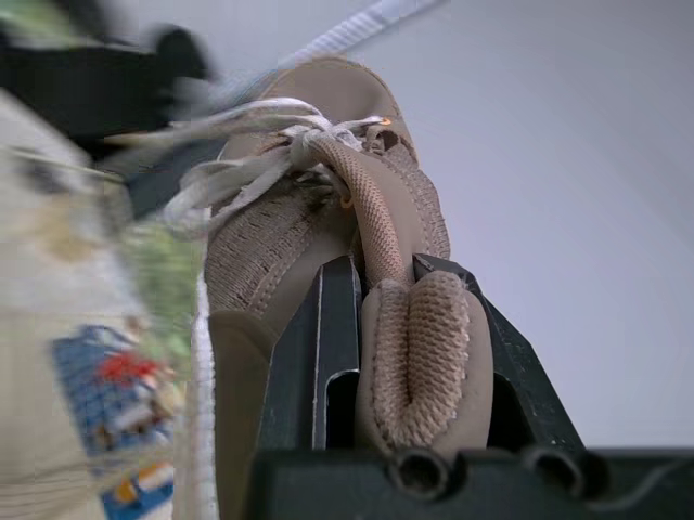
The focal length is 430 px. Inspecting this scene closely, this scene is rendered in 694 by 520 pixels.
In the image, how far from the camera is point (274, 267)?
0.372ft

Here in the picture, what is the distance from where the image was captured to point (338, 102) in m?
0.161

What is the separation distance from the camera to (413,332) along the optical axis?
0.218ft

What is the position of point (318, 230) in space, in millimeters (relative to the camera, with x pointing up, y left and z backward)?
(7, 7, -114)

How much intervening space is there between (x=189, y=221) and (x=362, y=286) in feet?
0.235

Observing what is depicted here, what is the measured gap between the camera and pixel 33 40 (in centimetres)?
83.4

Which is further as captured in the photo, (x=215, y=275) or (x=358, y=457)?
(x=215, y=275)

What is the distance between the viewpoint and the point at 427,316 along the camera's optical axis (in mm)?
65

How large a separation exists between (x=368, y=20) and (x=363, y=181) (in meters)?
1.108

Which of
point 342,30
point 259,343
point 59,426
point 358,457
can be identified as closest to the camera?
point 358,457

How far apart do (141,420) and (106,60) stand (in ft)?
2.450

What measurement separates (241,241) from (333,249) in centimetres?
3.1

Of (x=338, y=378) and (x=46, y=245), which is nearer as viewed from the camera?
(x=338, y=378)

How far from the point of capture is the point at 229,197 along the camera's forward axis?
135 mm

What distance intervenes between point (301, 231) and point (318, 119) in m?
0.038

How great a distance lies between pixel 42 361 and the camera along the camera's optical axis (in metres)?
0.452

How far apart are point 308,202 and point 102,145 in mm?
933

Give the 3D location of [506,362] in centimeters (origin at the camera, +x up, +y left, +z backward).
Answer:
(-1.6, -2.5, -6.4)

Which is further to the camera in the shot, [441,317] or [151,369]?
[151,369]

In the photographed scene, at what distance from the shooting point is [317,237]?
113 mm

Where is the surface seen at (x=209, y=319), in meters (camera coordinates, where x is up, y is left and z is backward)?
(-0.017, 0.037, -0.113)

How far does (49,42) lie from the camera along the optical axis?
86.1cm

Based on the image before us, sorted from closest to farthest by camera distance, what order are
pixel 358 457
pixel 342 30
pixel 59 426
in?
pixel 358 457 → pixel 59 426 → pixel 342 30
